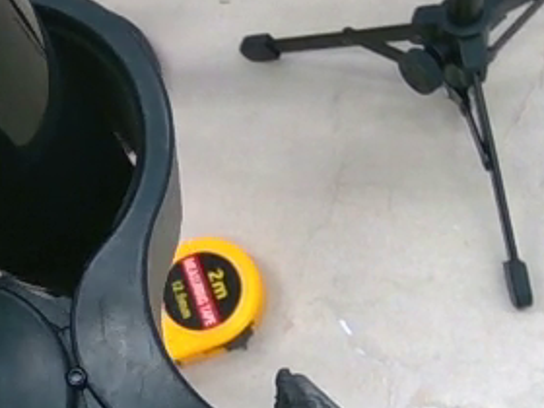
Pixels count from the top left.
### What distance separates the point at x=331, y=230 from the camera?
17.0 inches

### How far from the point at x=236, y=206 is the point at x=288, y=234?
1.3 inches

### Tell me the distance from the viewpoint to the point at x=288, y=234.
17.1 inches

### For this photo, is the point at x=236, y=206 or the point at x=45, y=125 closer to the camera?
The point at x=45, y=125

### Measure the straight-line distance from the point at x=331, y=230 to the point at x=280, y=74.
3.8 inches

### I want to know how far the point at x=45, y=125 is from the point at x=494, y=37.
14.7 inches

### What depth does the camera see the point at x=177, y=280 at?
16.2 inches

